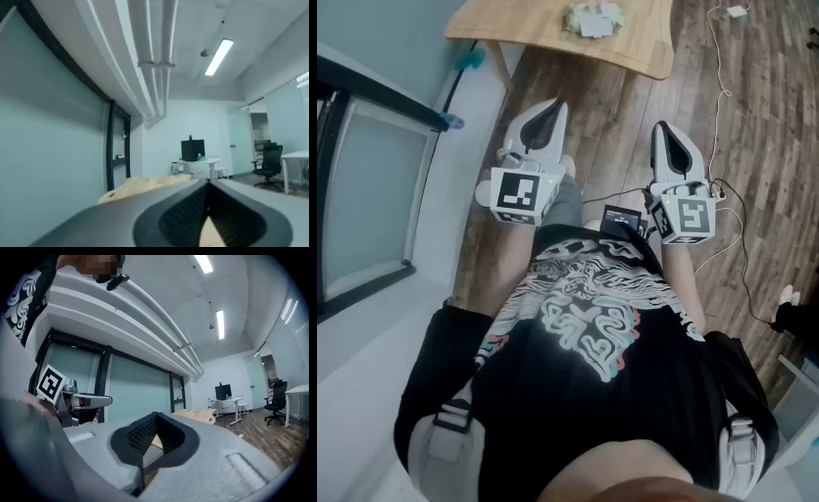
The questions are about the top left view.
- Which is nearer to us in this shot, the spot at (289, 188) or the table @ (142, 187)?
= table @ (142, 187)
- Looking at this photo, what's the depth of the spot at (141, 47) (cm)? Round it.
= 116
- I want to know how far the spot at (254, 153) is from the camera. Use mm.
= 3440
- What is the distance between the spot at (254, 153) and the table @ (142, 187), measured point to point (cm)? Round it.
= 398
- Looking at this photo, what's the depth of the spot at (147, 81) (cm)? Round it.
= 186
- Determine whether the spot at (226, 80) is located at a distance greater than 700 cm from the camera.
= no
